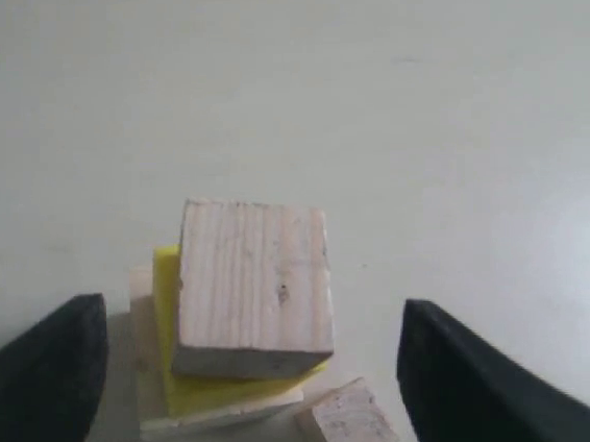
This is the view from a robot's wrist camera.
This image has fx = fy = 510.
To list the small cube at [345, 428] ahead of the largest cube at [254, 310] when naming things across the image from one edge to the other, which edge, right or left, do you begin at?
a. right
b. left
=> a.
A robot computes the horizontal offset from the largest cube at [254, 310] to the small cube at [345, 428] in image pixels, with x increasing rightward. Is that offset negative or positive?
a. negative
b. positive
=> b.
